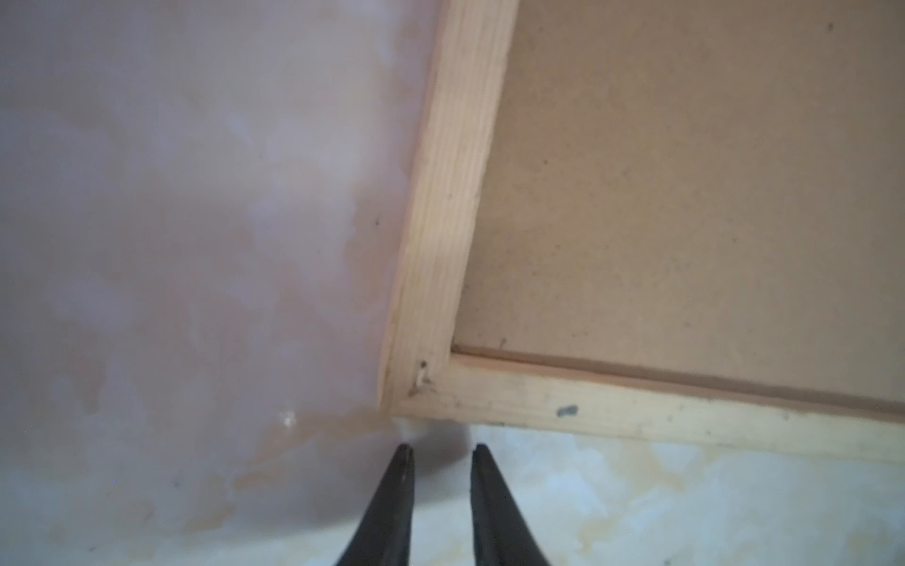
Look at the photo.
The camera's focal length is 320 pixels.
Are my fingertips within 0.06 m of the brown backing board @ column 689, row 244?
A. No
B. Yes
A
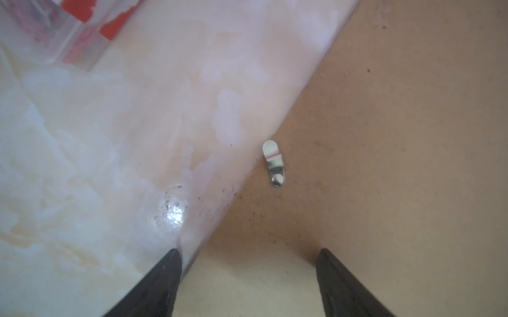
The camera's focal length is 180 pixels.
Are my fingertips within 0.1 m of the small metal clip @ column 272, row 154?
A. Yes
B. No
A
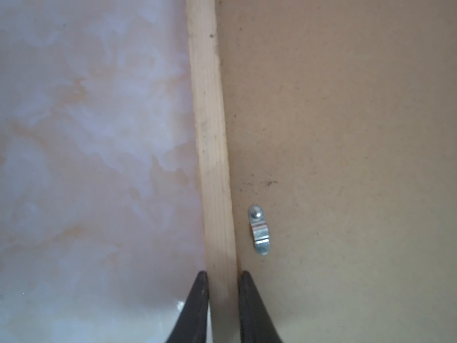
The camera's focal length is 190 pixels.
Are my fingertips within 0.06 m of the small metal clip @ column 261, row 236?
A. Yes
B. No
A
